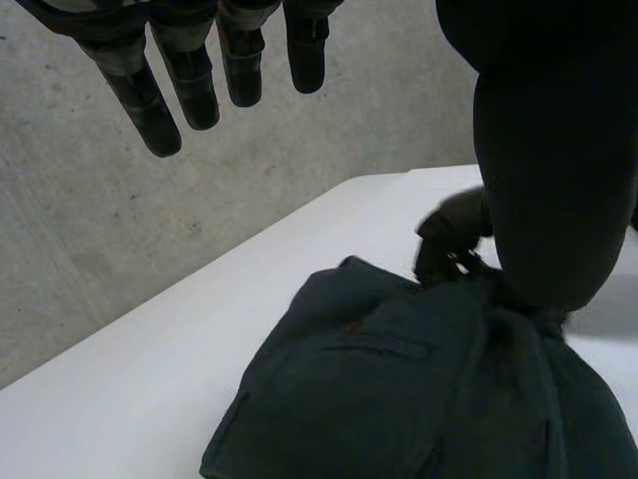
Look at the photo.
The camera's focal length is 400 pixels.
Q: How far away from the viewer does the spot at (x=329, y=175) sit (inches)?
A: 38.2 inches
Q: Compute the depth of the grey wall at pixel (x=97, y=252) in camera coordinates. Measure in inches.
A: 24.7 inches
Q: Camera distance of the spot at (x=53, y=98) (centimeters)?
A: 57.5 centimeters
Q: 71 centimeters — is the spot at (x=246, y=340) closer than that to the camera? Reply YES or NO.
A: YES
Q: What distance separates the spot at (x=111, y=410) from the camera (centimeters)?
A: 41.6 centimeters
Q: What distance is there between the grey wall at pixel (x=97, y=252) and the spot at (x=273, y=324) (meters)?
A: 0.347 meters
